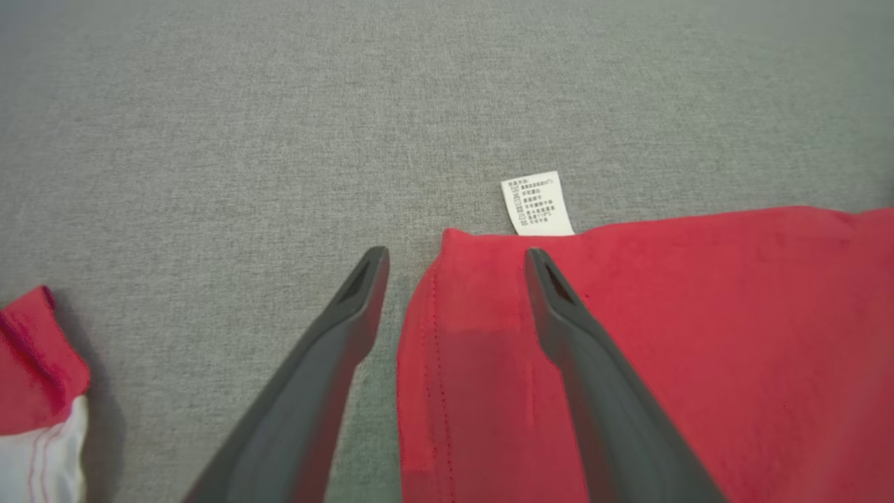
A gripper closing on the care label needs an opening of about 2.6 cm.
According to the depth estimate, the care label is 14.8 cm from the camera.
